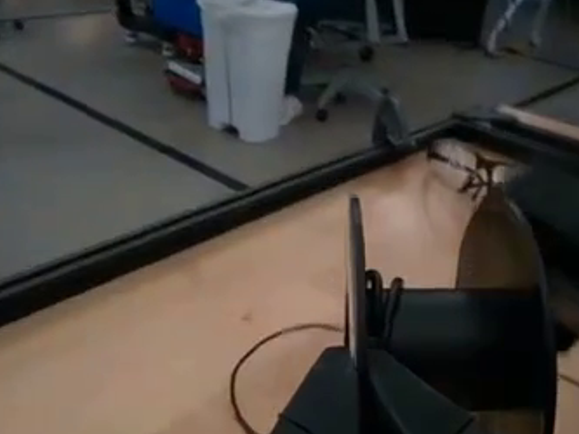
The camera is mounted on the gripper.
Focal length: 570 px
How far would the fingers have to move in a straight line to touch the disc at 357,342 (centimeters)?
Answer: 1.0 centimeters
